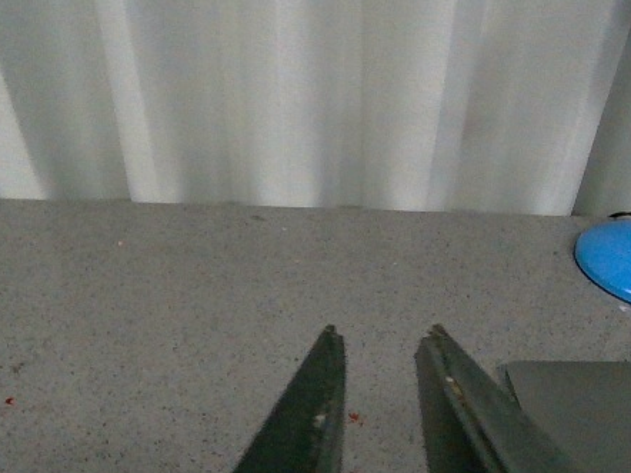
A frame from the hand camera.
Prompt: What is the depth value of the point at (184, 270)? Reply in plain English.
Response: Roughly 529 millimeters from the viewpoint.

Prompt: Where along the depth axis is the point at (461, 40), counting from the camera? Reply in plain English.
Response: About 528 millimeters from the camera.

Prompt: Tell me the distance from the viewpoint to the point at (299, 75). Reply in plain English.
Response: Approximately 549 millimeters.

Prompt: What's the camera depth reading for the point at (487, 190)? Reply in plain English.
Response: 626 millimeters.

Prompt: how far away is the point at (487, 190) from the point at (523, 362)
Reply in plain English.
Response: Best guess: 242 millimeters.

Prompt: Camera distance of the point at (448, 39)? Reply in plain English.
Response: 525 millimeters, roughly.

